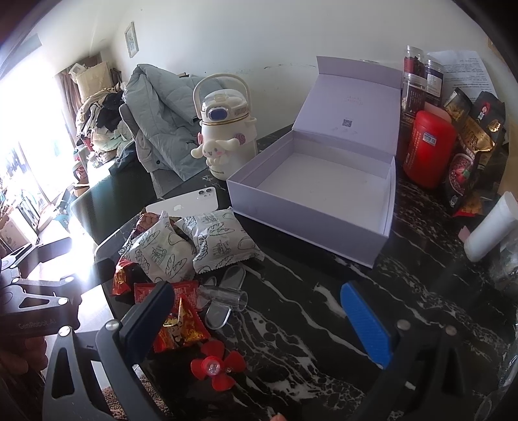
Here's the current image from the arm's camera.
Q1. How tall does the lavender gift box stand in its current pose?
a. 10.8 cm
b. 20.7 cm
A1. b

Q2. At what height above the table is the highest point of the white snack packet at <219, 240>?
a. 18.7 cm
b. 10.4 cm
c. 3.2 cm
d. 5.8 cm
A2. d

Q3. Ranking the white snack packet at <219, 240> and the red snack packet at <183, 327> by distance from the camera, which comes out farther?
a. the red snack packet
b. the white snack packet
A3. b

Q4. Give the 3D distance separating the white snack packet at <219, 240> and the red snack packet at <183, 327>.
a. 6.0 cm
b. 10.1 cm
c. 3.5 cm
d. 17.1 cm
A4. b

